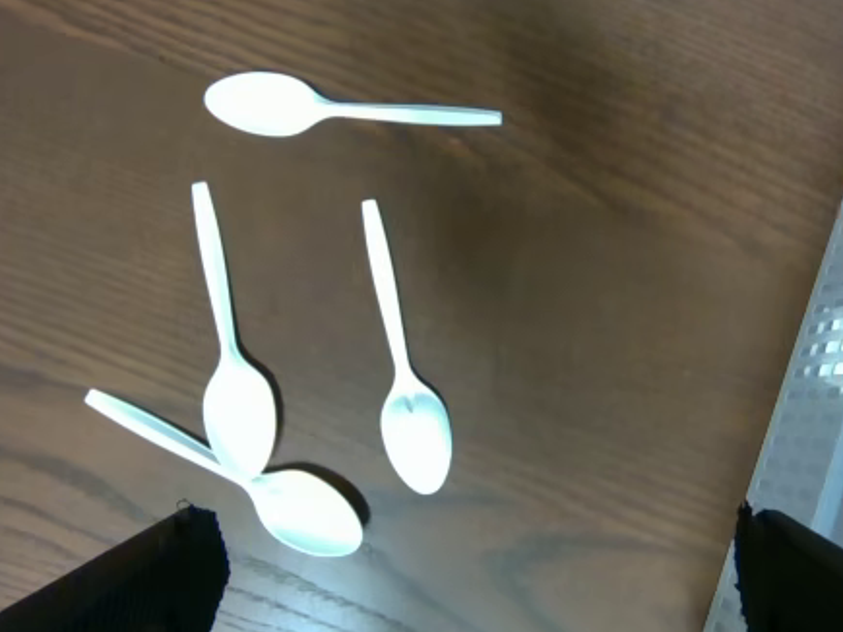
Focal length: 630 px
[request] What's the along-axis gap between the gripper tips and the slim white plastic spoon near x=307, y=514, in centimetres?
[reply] 18.6 centimetres
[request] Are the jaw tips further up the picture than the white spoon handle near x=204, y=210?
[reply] no
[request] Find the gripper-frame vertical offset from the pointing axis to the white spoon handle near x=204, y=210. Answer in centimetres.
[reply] down by 2.9 centimetres
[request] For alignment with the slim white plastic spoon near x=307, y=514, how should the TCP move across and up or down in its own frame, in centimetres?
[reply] left by 9.0 centimetres, then down by 17.0 centimetres
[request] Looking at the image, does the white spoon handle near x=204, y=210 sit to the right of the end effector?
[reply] no
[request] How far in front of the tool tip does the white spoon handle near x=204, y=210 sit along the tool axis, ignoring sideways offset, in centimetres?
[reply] 27.8 centimetres
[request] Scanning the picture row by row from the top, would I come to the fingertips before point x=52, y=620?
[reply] yes
